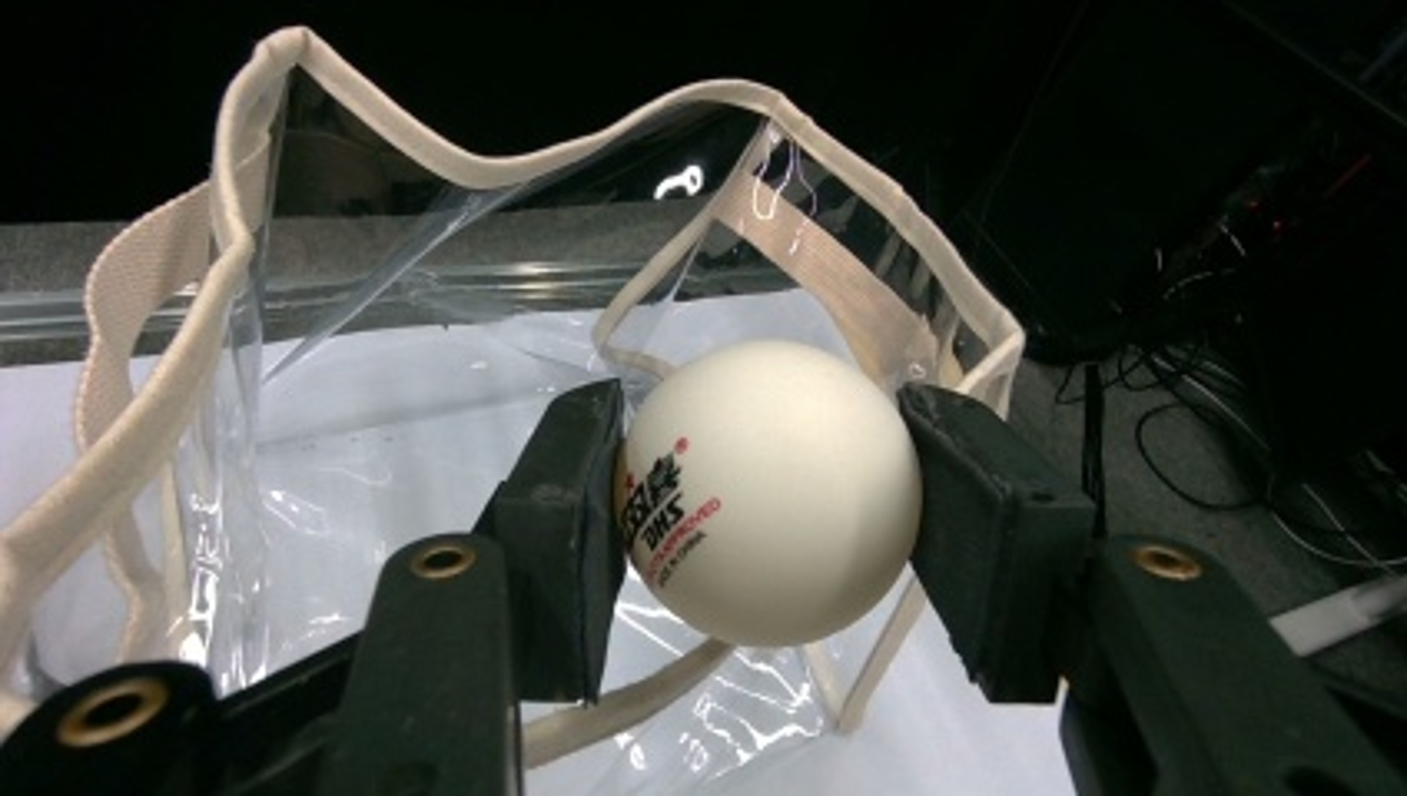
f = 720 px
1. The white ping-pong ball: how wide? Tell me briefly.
I'd estimate 4 cm.
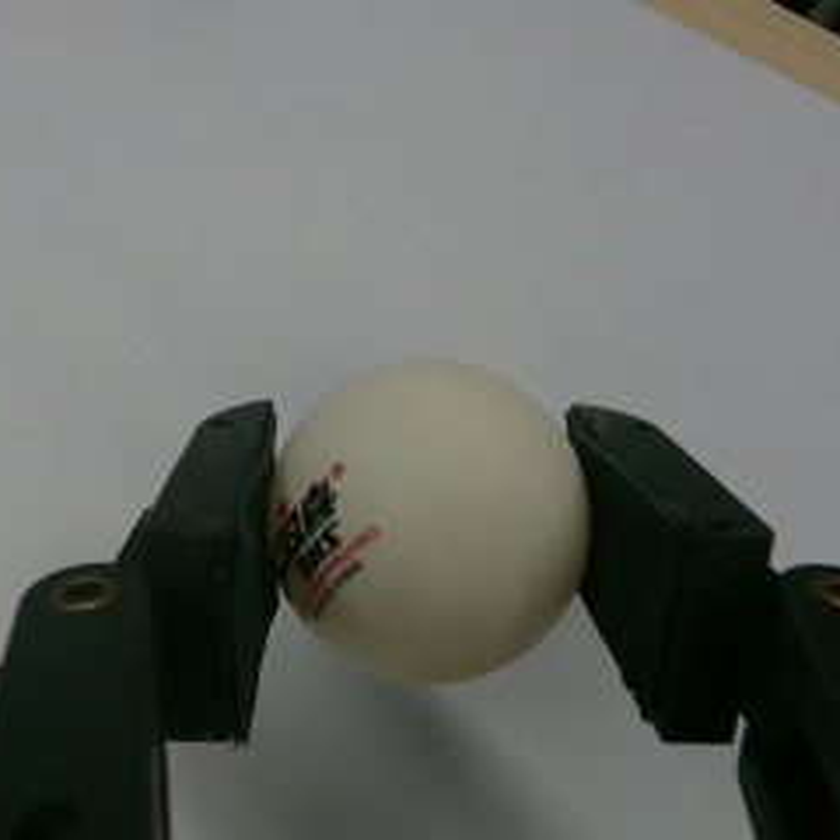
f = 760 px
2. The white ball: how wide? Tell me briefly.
I'd estimate 3 cm.
